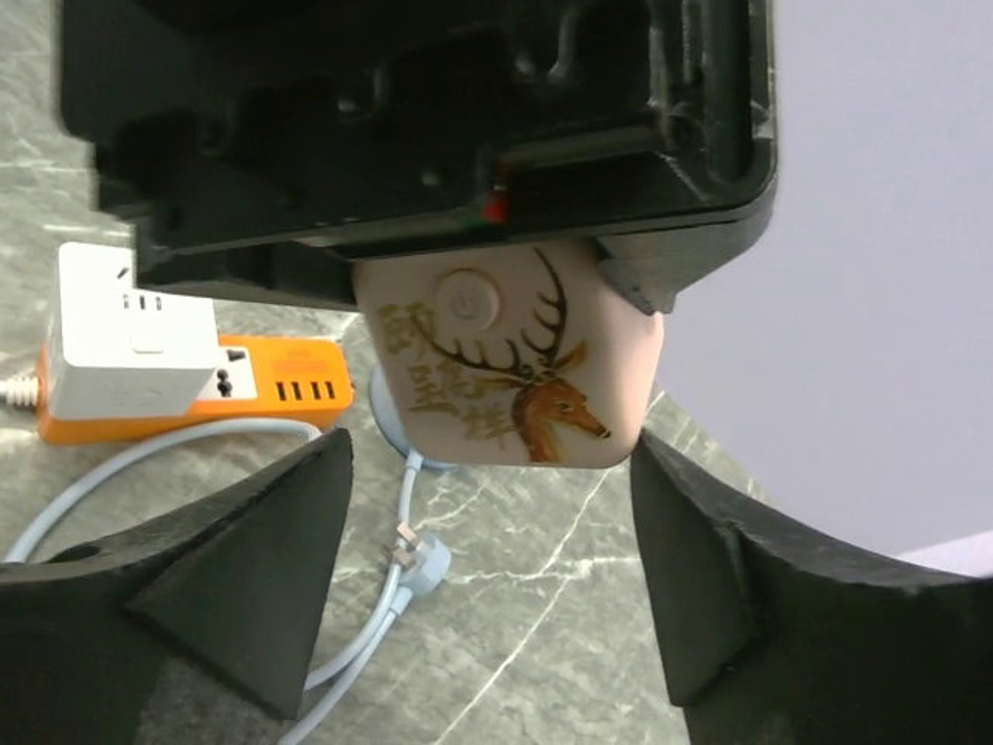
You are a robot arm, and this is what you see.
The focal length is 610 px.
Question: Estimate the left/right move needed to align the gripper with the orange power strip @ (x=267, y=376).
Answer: Left by 13.6 centimetres

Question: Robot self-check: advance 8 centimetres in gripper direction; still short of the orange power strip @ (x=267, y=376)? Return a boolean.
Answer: True

